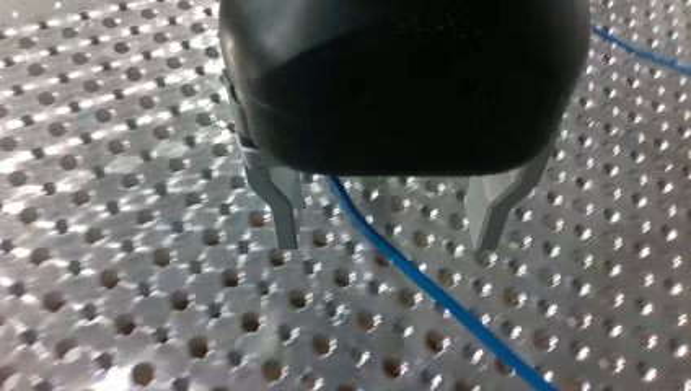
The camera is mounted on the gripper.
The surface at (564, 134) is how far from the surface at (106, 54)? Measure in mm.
~238 mm
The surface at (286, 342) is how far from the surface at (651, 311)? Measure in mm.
~156 mm
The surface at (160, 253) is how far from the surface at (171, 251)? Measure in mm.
~4 mm
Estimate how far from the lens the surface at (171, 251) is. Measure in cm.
~20.0 cm
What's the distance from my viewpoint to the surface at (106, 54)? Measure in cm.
~24.9 cm
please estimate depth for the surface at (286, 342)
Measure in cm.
~18.7 cm
